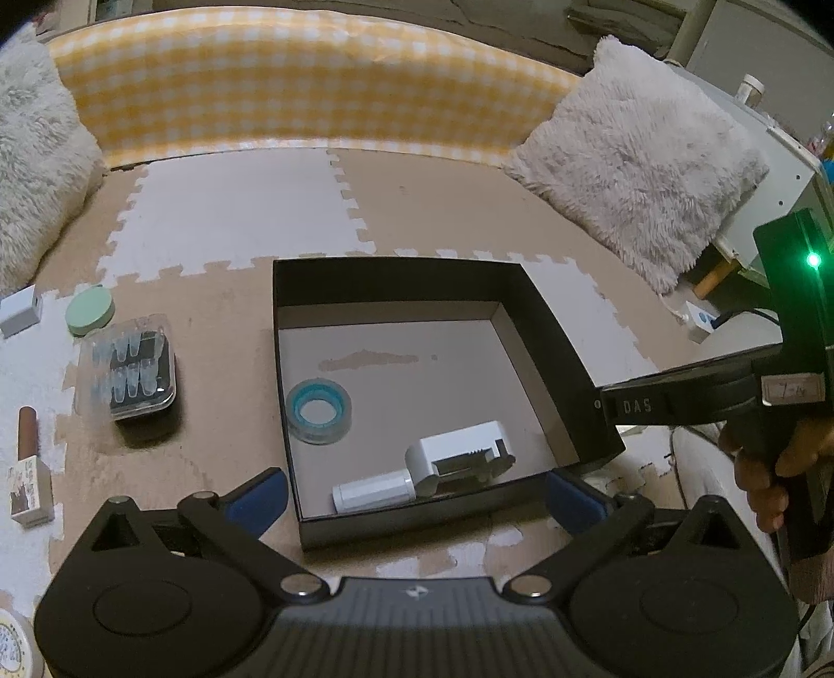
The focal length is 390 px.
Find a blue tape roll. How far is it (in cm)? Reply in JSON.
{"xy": [314, 389], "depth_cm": 25.6}
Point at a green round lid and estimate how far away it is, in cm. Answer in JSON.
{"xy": [91, 309], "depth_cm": 24.1}
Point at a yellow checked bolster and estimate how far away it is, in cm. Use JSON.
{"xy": [395, 88], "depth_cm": 45.0}
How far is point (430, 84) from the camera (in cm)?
45.6
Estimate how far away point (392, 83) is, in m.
0.440
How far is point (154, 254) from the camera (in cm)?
30.9
